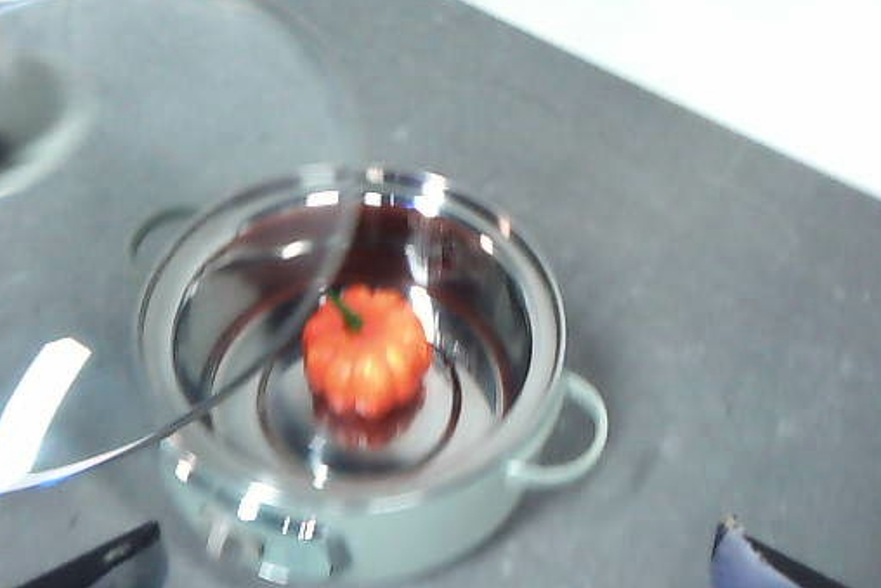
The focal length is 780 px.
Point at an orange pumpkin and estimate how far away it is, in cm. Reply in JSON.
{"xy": [368, 347], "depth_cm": 45.3}
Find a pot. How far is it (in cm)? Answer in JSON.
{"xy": [396, 535], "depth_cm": 40.6}
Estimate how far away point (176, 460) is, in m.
0.41
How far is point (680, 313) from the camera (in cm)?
61.9
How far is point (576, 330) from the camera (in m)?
0.60
